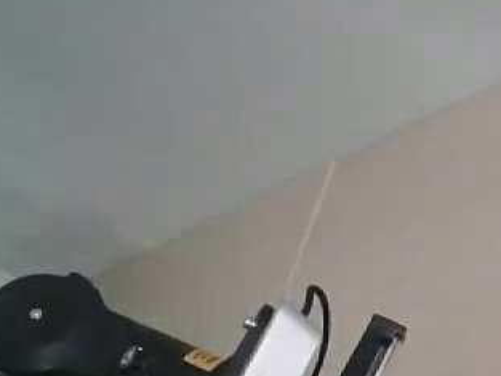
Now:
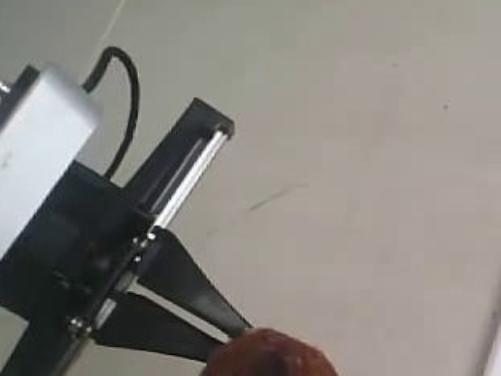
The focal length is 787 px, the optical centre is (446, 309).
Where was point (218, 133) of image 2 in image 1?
[394, 339]
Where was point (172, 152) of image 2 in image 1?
[361, 361]
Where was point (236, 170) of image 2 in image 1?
[410, 373]
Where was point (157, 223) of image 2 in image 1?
out of view
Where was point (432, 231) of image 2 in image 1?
out of view
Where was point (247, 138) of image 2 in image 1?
[417, 343]
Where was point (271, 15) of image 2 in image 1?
[425, 236]
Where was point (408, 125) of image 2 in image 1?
out of view
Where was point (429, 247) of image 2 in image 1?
out of view
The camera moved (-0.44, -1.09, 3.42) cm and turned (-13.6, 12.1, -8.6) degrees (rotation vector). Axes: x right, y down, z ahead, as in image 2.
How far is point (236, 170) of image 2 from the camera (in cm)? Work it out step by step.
Same point in image 1: (410, 373)
Lens distortion: small
Corrected for the turn = (410, 373) rotated by (13.6, -12.1, 8.6) degrees = (243, 165)
Shift in x = 243 - 236 = 7 px, too small to triangulate
Estimated depth ~ 64.4 cm
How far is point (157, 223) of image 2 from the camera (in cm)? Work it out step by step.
Same point in image 1: out of view, so can't triangulate
Estimated depth ~ 31.8 cm
